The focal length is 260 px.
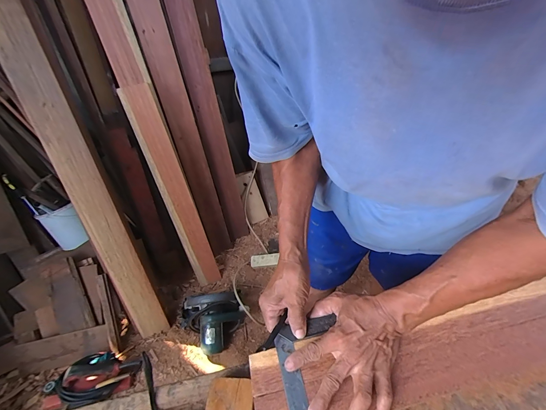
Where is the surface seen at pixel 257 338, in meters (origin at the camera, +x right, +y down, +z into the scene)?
(-0.064, 0.540, 1.062)

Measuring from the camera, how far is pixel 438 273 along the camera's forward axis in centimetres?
34.5

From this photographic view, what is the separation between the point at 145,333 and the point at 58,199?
2.418ft

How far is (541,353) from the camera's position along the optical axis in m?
0.371

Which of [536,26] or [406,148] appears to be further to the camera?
[406,148]

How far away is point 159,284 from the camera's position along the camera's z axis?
4.084ft

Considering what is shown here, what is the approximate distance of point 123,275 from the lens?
948mm

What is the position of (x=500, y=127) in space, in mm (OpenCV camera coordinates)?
(185, -63, 213)

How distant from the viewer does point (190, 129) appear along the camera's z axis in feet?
3.629

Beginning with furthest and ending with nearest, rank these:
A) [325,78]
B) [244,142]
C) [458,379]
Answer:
[244,142] → [458,379] → [325,78]

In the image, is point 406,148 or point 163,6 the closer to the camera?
point 406,148

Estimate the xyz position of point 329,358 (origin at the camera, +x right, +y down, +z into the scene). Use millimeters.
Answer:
(83, 225, 385)

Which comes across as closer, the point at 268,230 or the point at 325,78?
the point at 325,78

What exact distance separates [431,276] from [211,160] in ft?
3.406

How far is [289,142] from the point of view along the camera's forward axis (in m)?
0.417

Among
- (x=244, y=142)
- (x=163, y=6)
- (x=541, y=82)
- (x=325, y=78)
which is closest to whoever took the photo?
(x=541, y=82)

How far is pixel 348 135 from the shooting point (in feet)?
0.943

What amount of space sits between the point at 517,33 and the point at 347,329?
1.151 ft

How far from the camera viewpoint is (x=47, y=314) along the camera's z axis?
41.18 inches

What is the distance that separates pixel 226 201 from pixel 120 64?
0.699 metres

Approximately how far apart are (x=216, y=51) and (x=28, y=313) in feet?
5.044

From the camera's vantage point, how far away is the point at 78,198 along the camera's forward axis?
83.6cm

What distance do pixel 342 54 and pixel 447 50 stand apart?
0.254 ft
